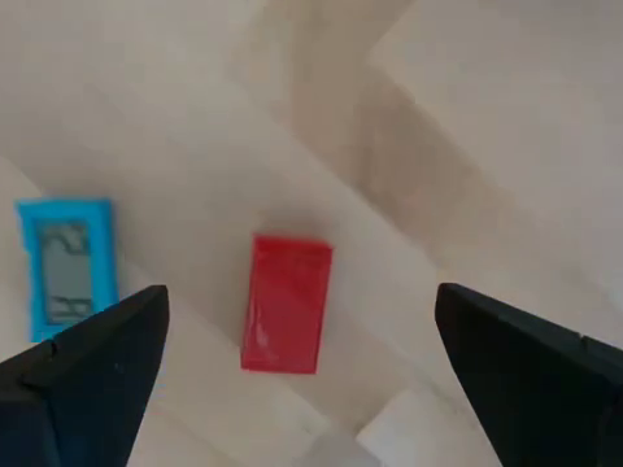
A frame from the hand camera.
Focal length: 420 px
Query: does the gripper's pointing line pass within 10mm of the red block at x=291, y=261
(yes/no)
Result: no
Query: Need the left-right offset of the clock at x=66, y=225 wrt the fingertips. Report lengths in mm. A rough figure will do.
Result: 97mm to the left
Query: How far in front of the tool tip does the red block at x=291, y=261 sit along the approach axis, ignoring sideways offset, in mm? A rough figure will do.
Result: 73mm
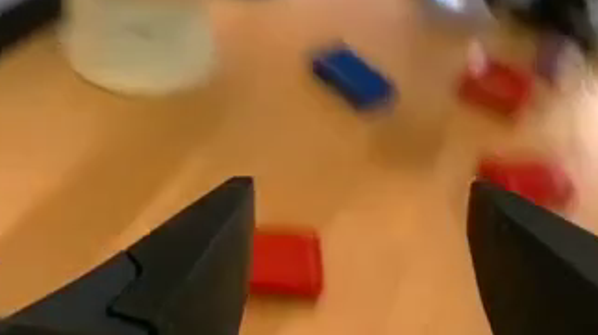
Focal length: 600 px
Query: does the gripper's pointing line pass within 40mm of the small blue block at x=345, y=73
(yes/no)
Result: no
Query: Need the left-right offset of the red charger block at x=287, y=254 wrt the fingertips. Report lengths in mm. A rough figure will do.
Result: 19mm to the left
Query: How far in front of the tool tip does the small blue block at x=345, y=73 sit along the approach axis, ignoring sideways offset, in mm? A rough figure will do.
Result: 327mm
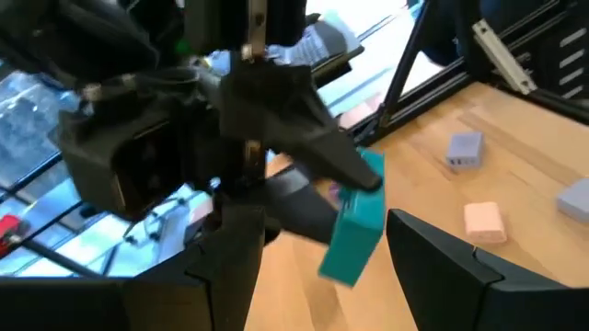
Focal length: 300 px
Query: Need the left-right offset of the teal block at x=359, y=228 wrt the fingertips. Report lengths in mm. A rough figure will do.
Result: 12mm to the right
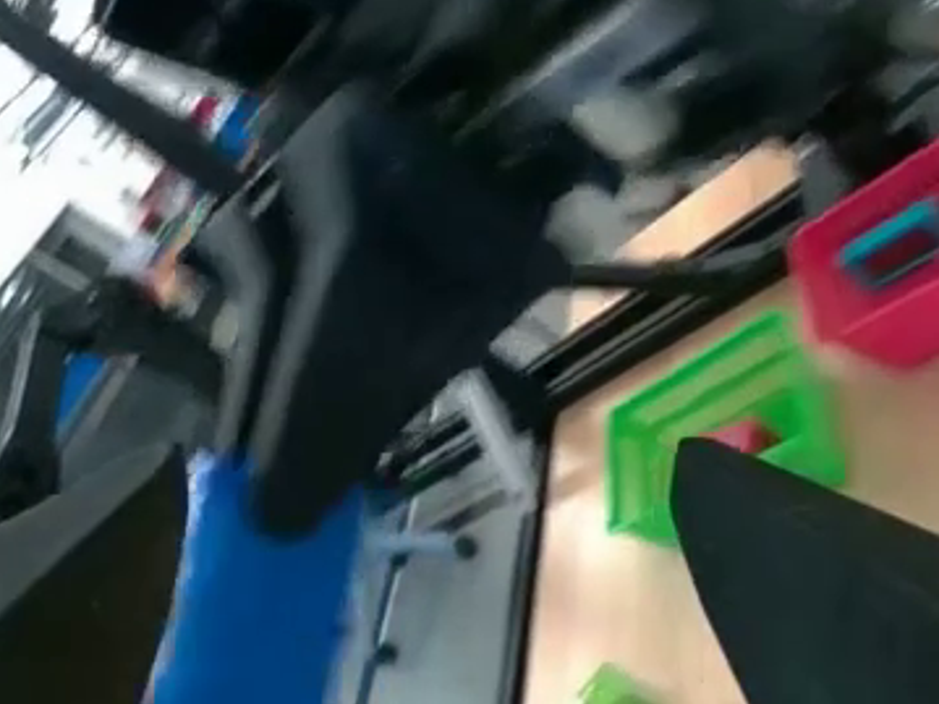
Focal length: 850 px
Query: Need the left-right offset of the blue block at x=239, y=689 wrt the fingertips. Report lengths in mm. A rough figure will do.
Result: 32mm to the left
